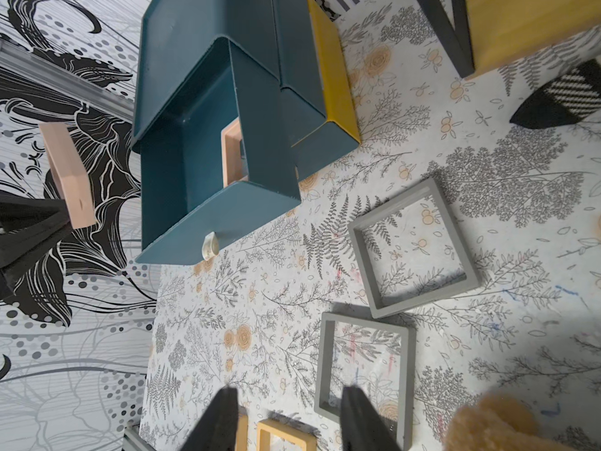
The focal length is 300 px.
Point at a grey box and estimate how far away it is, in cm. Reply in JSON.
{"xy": [425, 189], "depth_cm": 31.6}
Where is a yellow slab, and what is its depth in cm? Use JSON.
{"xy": [530, 2], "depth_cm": 28.4}
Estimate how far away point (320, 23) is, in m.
0.41
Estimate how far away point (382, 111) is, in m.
0.39
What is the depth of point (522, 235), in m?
0.27
